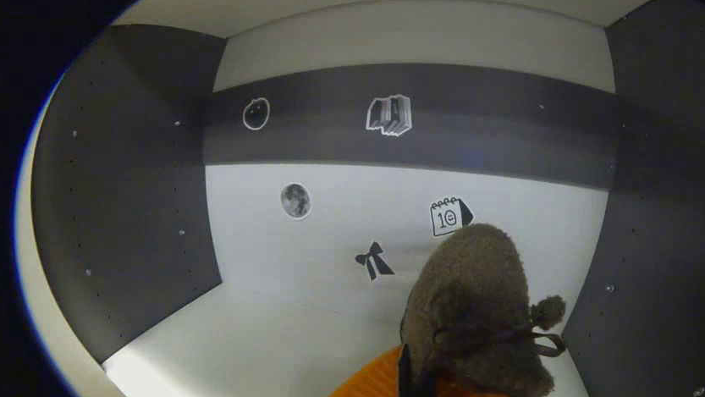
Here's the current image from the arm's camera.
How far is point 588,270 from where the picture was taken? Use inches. 7.5
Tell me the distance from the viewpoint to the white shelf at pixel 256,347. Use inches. 9.0
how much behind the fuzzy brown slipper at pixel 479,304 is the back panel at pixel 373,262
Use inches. 6.6
